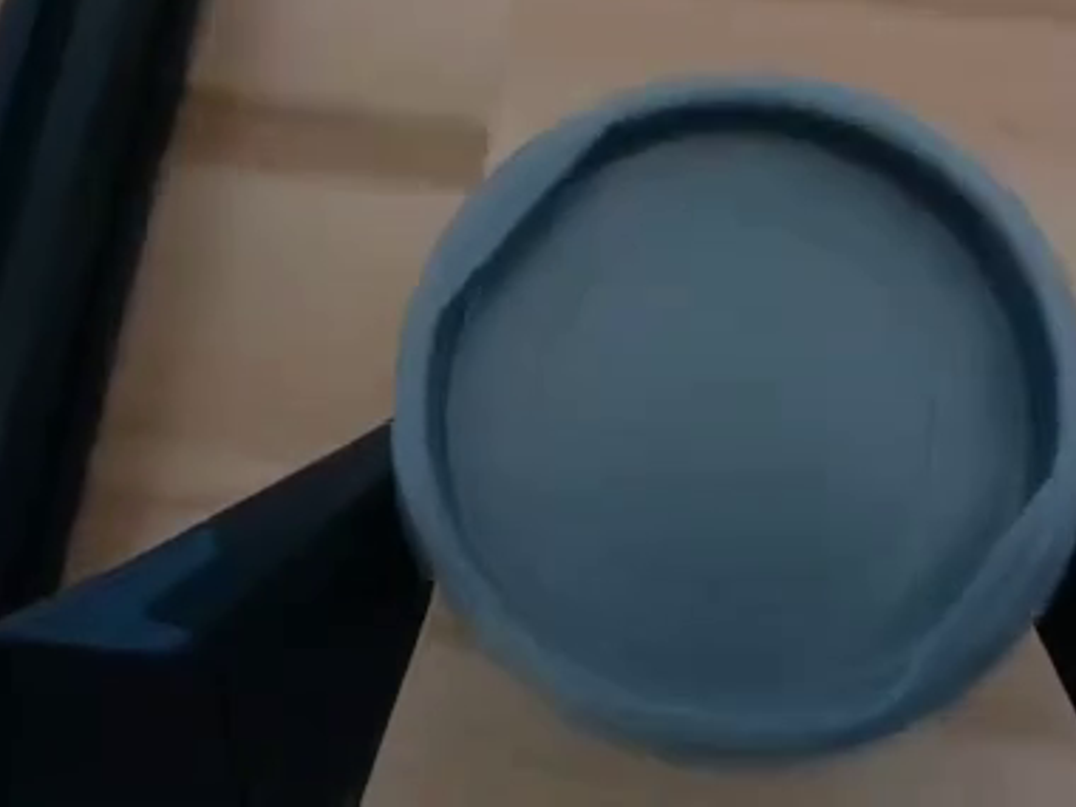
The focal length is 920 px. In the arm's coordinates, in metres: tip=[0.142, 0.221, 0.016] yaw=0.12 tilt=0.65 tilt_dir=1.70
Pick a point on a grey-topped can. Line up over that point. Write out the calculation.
Grey-topped can: at (737, 395)
Where the gripper would land: (737, 467)
Offset right in the picture ≈ -0.002 m
Offset up in the picture ≈ 0.004 m
Picture right, in the arm's axes = (cos(yaw), sin(yaw)) = (cos(0.12), sin(0.12)) = (0.993, 0.120)
Picture up, in the arm's axes = (-sin(yaw), cos(yaw)) = (-0.120, 0.993)
Move = offset right × picture right + offset up × picture up = -0.002 × (0.993, 0.120) + 0.004 × (-0.120, 0.993) = (-0.002, 0.004) m
Goal = tip + move = (0.142, 0.221) + (-0.002, 0.004) = (0.140, 0.225) m
Length of the move = √((-0.002)² + 0.004²) = 0.004 m
Lined up before moving (within 0.02 m)? 0.004 < 0.02, so yes
